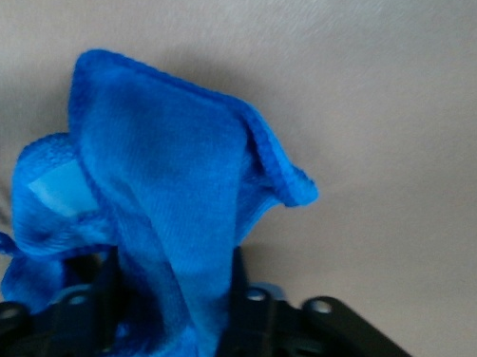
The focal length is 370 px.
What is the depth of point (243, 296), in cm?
11.5
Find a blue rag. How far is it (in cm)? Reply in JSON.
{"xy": [166, 167], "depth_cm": 10.9}
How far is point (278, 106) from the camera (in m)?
0.14
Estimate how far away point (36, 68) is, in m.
0.13
